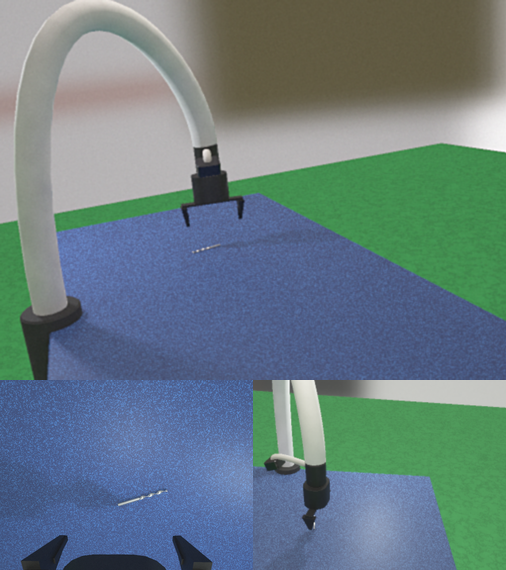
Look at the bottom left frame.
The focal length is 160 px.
Nearer to camera: point (66, 534), or point (202, 428)?

In the comparison between point (66, 534) and point (202, 428), the closer to the camera is point (202, 428).

Estimate the distance between the camera and point (89, 405).

From the viewpoint of this photo, point (89, 405) is 0.159 meters away.

What is the depth value of point (168, 400)?

The scene depth at point (168, 400) is 0.157 meters.

Find the distance between point (58, 381) and the camera.

Looking through the camera, point (58, 381) is about 0.153 meters away.

So how far away from us is point (231, 414) in this picture?

From the viewpoint of this photo, point (231, 414) is 0.160 meters away.

Along the viewing direction, how far away is point (224, 424)?

Point (224, 424) sits 0.163 meters from the camera.

